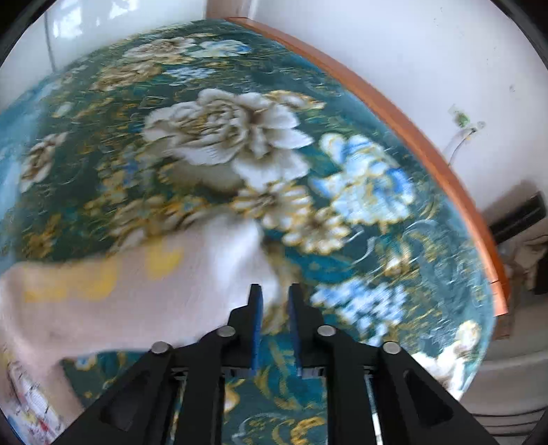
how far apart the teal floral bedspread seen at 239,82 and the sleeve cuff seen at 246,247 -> Roughly 34.7 cm.
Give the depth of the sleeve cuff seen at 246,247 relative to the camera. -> It's 22.5 cm away.
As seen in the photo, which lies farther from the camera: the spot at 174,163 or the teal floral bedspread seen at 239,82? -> The teal floral bedspread seen at 239,82 is further.
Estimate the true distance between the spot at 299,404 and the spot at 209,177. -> Close to 28.0 cm.
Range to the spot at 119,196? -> Maybe 22.3 cm.
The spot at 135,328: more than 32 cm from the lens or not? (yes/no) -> no
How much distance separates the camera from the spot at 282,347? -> Somewhere near 18.7 cm.
